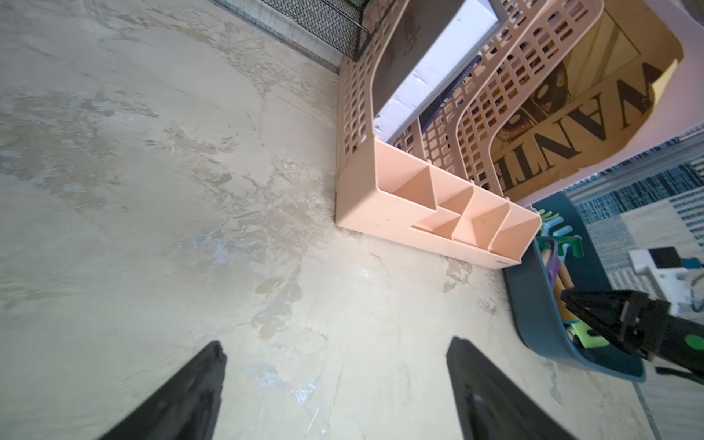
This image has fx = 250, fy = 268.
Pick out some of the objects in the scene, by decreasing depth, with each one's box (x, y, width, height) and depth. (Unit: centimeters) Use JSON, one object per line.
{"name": "green plastic toy", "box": [537, 235, 47, 26], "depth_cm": 48.8}
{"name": "dark blue plastic bin", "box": [504, 193, 141, 189], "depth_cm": 38.2}
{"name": "pink plastic desk organizer", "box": [336, 0, 267, 269], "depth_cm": 34.7}
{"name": "white and gray box", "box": [372, 0, 135, 142], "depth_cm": 25.9}

